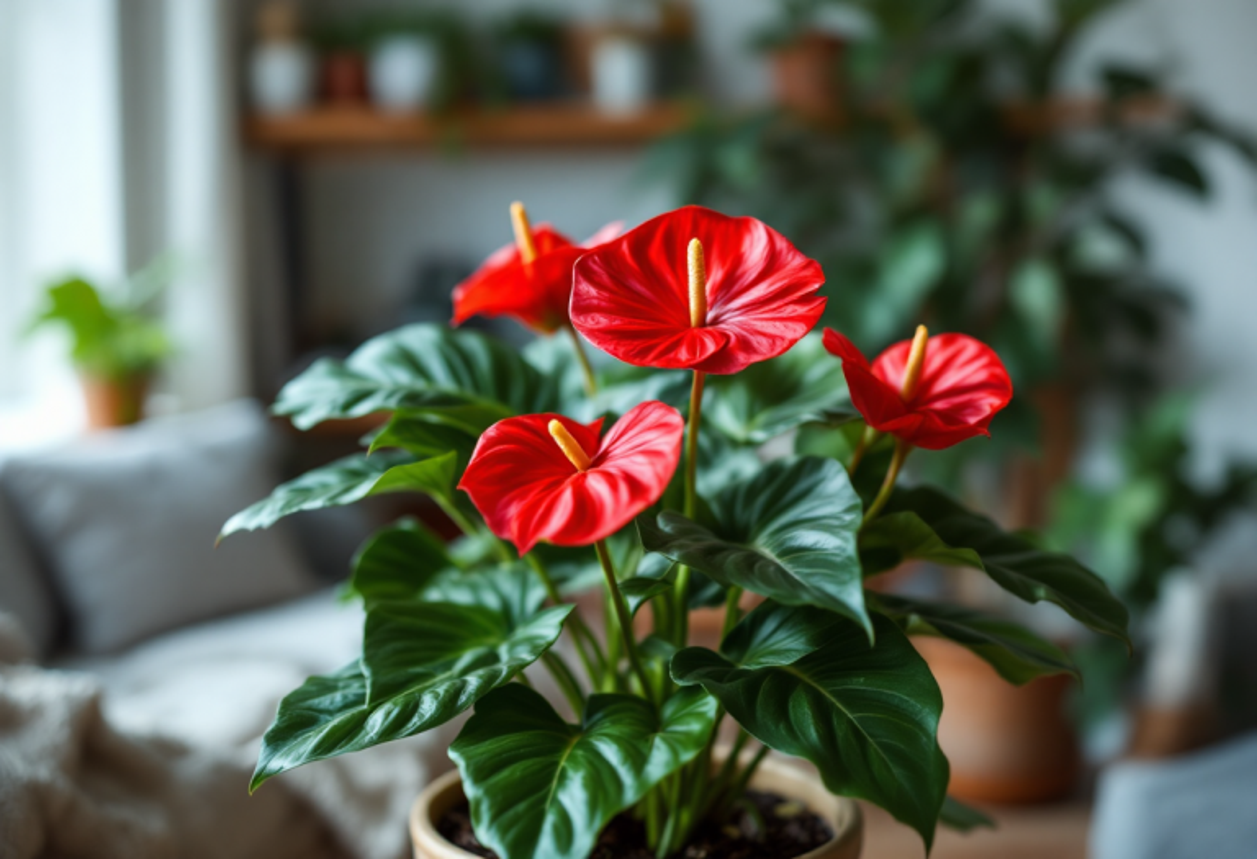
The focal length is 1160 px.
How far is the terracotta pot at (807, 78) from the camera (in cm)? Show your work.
Edges: (812, 33), (812, 122)
Physical size ~ 20.2 cm
Size in the image = 122 - 33 = 89 px
Depth = focal length * physical size / size in the image = 1160 * 20.2 / 89 = 263.3 cm
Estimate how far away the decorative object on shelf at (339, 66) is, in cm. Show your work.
Edges: (336, 18), (342, 104)
Physical size ~ 21.2 cm
Size in the image = sqrt((342 - 336)**2 + (104 - 18)**2) = 86 px
Depth = focal length * physical size / size in the image = 1160 * 21.2 / 86 = 286.0 cm
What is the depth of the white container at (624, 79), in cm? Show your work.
Edges: (620, 37), (620, 112)
Physical size ~ 18.0 cm
Size in the image = 112 - 37 = 75 px
Depth = focal length * physical size / size in the image = 1160 * 18.0 / 75 = 278.4 cm
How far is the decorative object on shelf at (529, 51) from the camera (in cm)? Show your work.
Edges: (529, 12), (529, 100)
Physical size ~ 21.7 cm
Size in the image = 100 - 12 = 88 px
Depth = focal length * physical size / size in the image = 1160 * 21.7 / 88 = 286.0 cm
